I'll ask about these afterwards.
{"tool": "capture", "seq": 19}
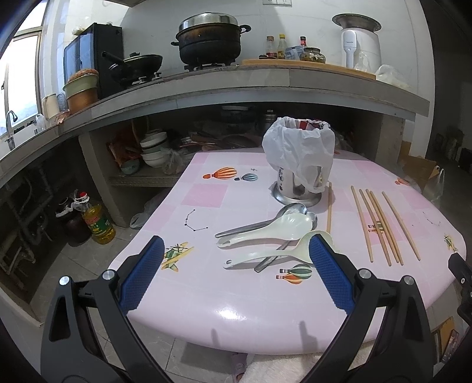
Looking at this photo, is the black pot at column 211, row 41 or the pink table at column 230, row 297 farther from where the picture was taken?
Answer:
black pot
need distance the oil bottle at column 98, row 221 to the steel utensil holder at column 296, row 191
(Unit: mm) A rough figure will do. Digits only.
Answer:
1070
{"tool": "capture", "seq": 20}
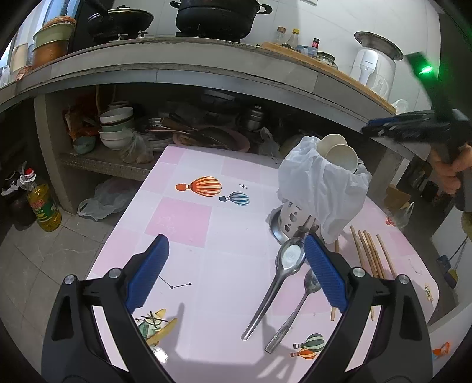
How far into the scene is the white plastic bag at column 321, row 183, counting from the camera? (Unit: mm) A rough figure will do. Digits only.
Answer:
214
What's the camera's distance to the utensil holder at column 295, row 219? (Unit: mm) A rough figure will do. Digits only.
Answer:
275
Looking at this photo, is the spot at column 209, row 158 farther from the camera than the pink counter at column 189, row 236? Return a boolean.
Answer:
True
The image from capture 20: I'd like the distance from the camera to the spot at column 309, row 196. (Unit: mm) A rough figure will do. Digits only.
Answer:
227
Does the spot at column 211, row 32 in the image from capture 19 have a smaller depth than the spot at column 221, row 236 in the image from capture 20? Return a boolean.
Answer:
False
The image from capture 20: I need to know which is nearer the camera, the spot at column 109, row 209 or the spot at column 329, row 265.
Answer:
spot at column 329, row 265
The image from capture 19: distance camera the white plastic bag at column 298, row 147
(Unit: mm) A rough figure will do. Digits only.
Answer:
297
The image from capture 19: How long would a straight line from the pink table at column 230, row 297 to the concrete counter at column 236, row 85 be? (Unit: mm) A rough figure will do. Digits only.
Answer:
510
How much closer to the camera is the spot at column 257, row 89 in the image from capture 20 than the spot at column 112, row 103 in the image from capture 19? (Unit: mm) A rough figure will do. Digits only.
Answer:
140
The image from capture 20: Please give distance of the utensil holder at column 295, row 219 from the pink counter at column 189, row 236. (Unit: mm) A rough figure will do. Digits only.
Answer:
171
